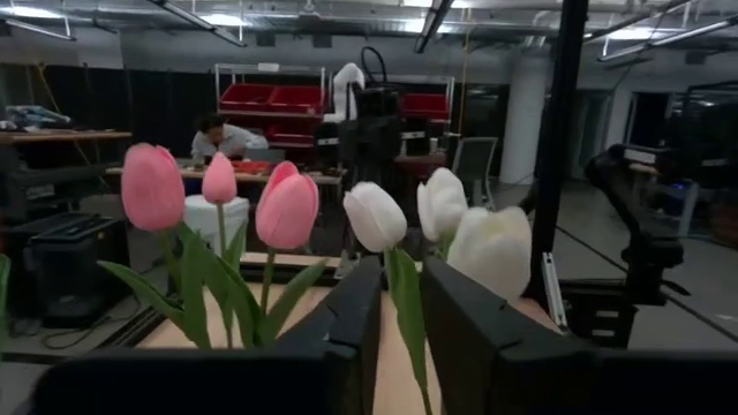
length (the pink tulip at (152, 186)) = 5 cm
